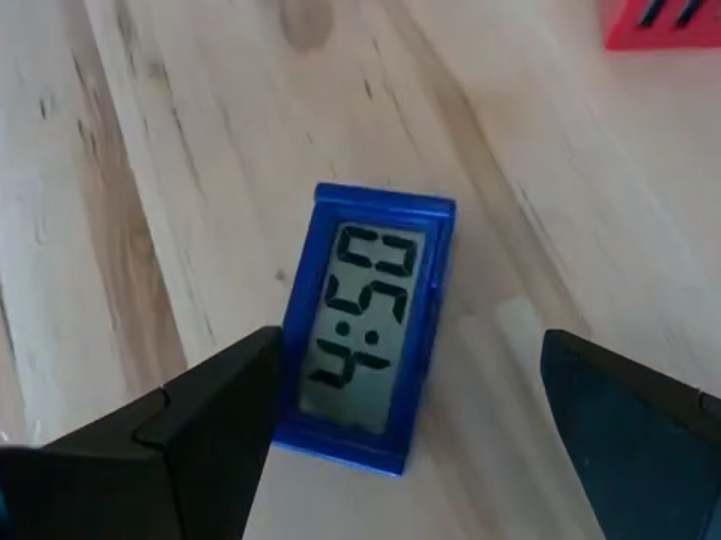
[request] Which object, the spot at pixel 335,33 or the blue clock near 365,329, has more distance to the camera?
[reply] The spot at pixel 335,33
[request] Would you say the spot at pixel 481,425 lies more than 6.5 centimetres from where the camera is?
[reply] Yes
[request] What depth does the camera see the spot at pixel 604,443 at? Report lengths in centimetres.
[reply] About 8 centimetres
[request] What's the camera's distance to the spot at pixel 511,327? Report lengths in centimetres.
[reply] About 12 centimetres
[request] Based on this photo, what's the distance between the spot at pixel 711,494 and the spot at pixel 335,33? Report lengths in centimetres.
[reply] About 15 centimetres
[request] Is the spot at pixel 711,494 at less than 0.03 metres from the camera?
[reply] No
